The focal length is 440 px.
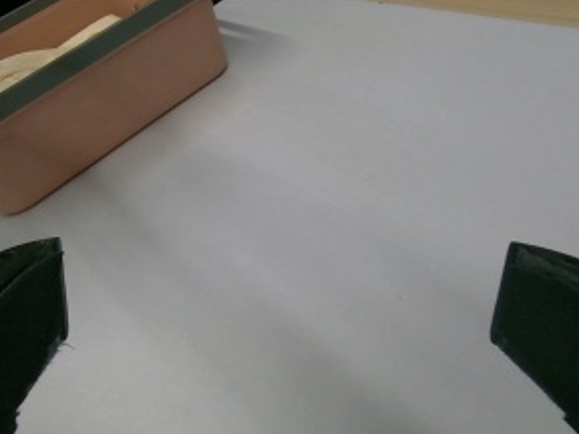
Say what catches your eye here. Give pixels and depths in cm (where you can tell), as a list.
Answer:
- pink bin (89, 99): 32.0 cm
- cream cloth (25, 63)

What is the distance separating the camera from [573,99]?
0.919 ft

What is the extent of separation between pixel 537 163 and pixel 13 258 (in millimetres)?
261

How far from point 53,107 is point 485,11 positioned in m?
0.367

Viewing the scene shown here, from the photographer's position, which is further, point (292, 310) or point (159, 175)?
point (159, 175)

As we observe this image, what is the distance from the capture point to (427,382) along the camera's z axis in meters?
0.189

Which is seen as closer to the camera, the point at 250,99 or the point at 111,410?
the point at 111,410

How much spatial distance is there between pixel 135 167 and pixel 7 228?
0.112 m

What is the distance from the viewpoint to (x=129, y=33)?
318mm

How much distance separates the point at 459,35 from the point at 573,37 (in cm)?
7.2

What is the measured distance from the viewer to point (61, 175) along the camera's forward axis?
33.3cm

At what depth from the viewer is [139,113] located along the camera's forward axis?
0.360m

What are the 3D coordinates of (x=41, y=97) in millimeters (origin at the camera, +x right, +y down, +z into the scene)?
(-177, -86, 292)

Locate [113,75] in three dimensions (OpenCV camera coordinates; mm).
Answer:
(-137, -111, 325)

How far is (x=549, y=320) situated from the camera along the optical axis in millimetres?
79

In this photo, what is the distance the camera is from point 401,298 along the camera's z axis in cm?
21.7

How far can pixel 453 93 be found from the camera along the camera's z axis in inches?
12.18

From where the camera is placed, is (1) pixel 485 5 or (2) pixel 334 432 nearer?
(2) pixel 334 432
